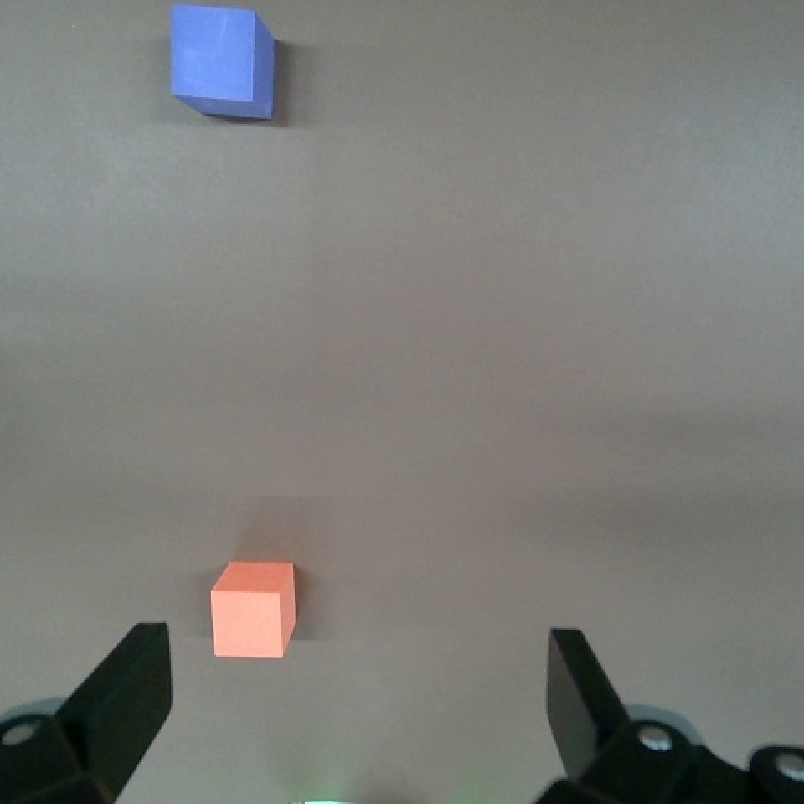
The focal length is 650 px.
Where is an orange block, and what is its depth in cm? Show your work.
Pixel: (253, 595)
Opposite edges: (253, 563), (253, 657)
Span in pixels = 657 - 563 = 94 px
True span: about 8.1 cm
Distance = focal length * true span / span in pixels = 650 * 8.1 / 94 = 56.0 cm
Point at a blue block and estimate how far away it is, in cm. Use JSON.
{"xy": [223, 46], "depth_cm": 45.6}
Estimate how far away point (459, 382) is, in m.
0.566
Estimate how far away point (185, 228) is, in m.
0.543
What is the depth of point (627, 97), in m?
0.514
